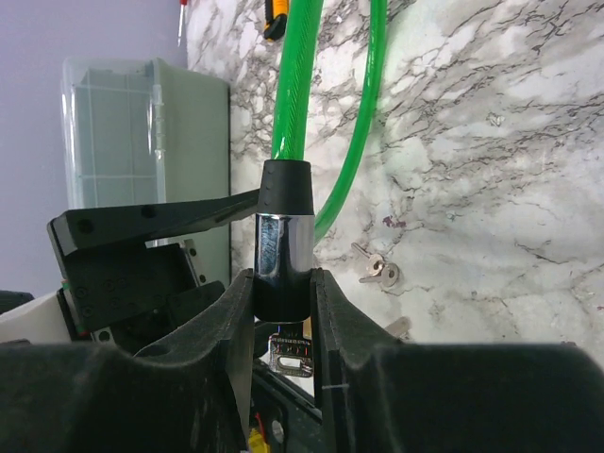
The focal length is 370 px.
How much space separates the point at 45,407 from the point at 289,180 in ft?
0.335

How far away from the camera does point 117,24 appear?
0.703 meters

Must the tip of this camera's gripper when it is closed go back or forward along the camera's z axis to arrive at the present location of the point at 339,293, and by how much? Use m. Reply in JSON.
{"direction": "back", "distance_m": 0.036}

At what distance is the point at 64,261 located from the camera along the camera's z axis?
0.593ft

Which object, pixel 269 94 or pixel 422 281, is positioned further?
pixel 269 94

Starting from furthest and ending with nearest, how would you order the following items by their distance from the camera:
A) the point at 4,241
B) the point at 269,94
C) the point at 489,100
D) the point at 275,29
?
1. the point at 4,241
2. the point at 269,94
3. the point at 275,29
4. the point at 489,100

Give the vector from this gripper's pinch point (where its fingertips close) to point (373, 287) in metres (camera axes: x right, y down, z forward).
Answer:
(0.068, 0.033, 0.187)

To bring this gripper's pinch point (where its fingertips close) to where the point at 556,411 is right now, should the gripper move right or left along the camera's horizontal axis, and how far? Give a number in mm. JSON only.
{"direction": "right", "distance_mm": 26}

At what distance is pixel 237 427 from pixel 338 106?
0.319 m

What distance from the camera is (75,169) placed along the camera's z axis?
1.525ft

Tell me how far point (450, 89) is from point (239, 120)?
13.93 inches

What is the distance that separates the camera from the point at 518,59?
0.713ft

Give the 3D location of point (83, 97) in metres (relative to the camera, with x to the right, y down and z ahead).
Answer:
(-0.274, -0.163, 0.453)

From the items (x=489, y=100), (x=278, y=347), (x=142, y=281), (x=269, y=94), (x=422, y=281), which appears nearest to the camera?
(x=278, y=347)

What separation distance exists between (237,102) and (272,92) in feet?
0.347

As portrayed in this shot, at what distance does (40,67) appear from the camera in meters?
0.638

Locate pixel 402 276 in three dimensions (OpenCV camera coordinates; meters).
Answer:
(0.081, 0.040, 0.306)

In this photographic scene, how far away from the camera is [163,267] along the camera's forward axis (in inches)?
8.91

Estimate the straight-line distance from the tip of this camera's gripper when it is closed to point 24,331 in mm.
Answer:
131

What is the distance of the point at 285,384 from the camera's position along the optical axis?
1.614 feet

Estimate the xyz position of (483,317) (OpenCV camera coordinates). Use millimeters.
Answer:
(121, 60, 249)

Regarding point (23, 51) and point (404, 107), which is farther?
point (23, 51)

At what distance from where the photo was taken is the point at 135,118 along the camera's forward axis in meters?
0.483

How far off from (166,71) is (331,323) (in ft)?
1.644

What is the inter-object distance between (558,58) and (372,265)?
0.198 meters

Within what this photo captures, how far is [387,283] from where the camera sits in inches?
12.45

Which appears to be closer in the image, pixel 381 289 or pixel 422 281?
pixel 422 281
